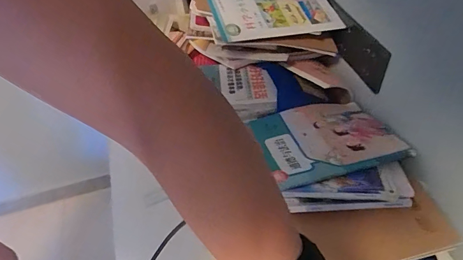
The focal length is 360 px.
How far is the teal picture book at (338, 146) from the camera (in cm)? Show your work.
Opposite edges: (270, 170), (398, 136)
Physical span ≈ 24.2 cm
Apparent span = √((398 - 270)² + (170 - 136)²) = 132 px
Distance from the camera = focal length · physical span / apparent span = 360 · 24.2 / 132 = 66.0 cm
